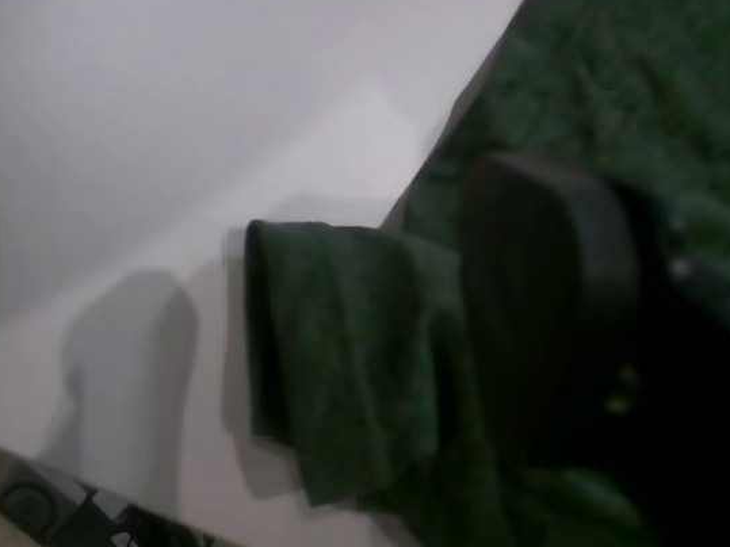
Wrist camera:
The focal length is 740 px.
i need the depth for pixel (275, 87)
Use cm.
roughly 21.4 cm
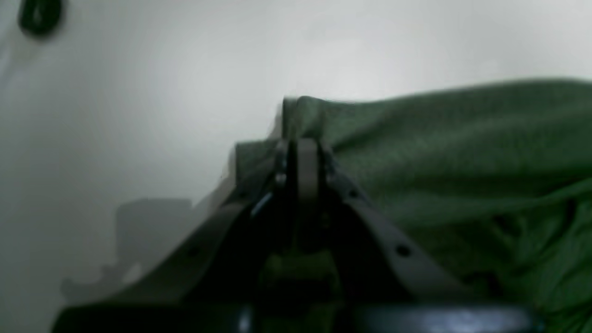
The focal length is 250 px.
i need the depth for pixel (212, 191)
Use cm.
roughly 17.4 cm
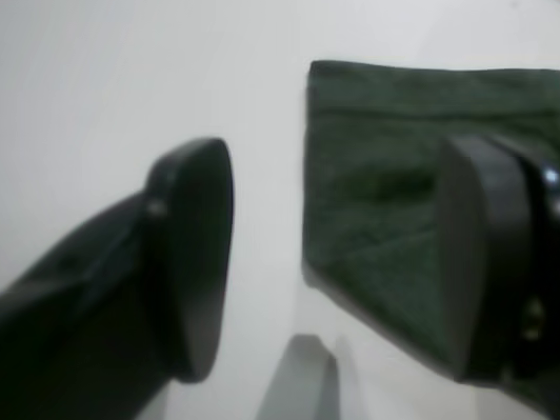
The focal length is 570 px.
i need the depth for pixel (81, 264)
Use cm.
roughly 8.2 cm
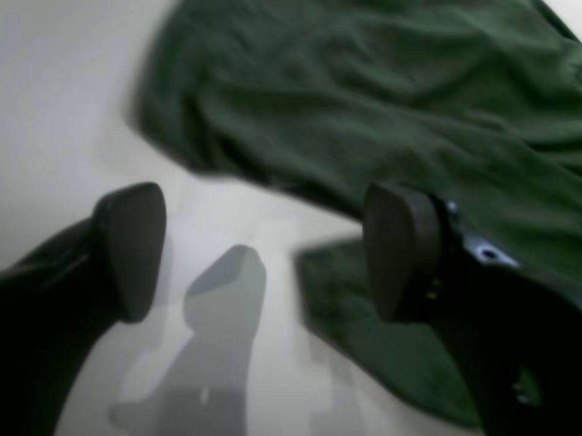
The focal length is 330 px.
i need the depth for pixel (82, 54)
Use cm.
roughly 13.8 cm
